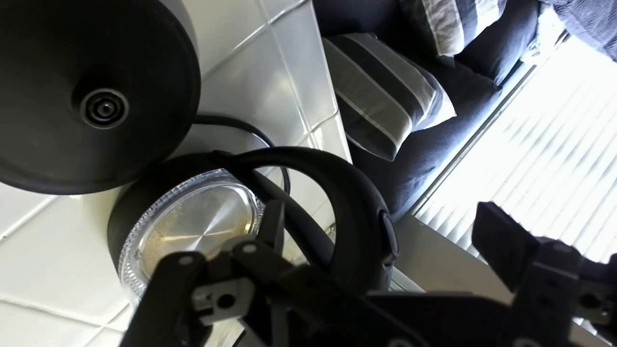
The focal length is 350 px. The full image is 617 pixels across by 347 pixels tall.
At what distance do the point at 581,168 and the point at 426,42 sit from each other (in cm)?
80.0

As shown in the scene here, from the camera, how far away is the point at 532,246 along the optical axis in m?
0.12

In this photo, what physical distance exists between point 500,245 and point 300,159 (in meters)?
0.17

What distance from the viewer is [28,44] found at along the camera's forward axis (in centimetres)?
18.8

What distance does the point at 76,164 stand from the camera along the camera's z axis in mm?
238

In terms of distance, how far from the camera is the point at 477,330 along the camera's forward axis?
0.08 meters

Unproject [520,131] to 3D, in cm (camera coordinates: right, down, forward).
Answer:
(90.8, -18.7, 153.9)

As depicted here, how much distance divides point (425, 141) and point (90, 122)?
1.12 metres

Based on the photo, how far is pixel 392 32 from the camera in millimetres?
1230

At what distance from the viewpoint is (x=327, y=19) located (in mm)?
1005

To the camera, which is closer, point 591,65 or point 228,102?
point 228,102

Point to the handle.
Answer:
(354, 206)

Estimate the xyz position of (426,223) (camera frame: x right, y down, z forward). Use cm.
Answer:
(47.4, 19.9, 145.1)

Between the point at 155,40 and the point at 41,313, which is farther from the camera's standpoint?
the point at 41,313

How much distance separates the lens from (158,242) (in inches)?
11.97

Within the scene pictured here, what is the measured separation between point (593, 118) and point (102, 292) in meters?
1.83

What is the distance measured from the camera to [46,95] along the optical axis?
0.20m

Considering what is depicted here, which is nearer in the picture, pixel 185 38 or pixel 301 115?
pixel 185 38
